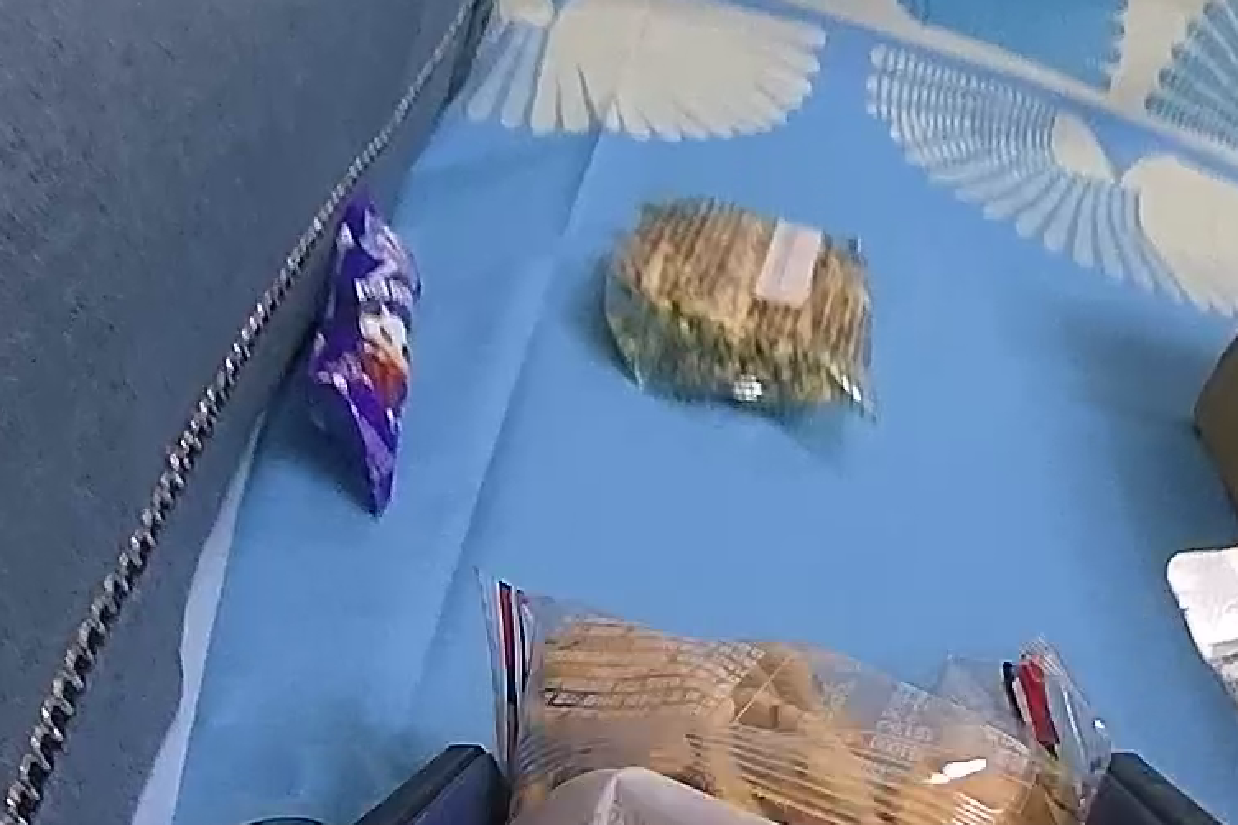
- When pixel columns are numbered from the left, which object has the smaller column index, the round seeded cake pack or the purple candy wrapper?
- the purple candy wrapper
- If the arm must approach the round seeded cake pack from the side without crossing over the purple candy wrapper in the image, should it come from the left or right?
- right
